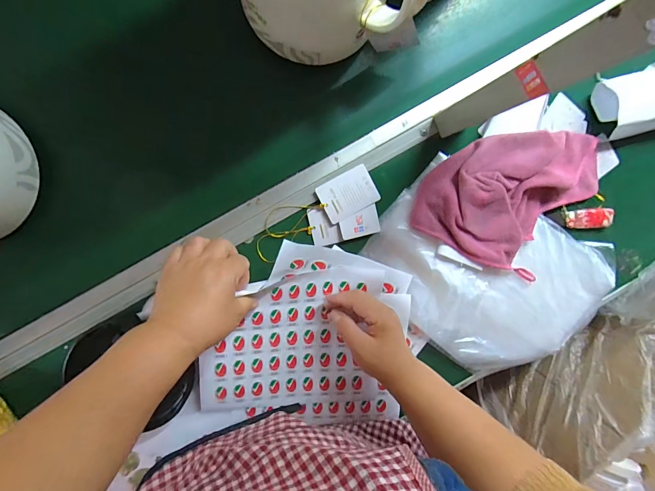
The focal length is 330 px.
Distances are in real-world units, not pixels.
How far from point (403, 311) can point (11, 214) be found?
1.524 feet

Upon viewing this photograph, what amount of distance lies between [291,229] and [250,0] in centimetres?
23.8

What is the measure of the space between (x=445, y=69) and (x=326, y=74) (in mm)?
151

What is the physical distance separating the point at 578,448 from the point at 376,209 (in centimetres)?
41.3

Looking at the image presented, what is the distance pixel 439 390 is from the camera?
1.197ft

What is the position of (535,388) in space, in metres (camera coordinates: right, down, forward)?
(0.330, 0.227, 0.528)

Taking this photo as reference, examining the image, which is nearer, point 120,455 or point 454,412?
point 120,455

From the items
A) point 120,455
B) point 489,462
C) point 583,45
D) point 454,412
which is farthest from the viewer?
point 454,412

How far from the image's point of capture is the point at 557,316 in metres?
0.464

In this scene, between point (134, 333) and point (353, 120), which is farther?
point (353, 120)

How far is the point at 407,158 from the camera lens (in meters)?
0.424

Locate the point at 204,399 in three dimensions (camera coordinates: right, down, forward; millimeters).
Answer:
(-153, 192, 414)

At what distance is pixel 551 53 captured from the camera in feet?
0.746

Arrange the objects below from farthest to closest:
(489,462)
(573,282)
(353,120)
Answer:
1. (573,282)
2. (353,120)
3. (489,462)

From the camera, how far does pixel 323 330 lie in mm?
439

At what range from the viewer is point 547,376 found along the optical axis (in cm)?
52.2

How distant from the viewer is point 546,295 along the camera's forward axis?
460 mm

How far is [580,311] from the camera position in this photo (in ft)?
1.528

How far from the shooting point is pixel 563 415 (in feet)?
1.553

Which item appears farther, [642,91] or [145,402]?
[642,91]

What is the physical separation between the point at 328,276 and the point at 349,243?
5.0cm

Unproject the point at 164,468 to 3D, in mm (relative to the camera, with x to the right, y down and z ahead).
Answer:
(-169, 231, 343)

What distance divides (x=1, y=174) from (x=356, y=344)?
40.3cm
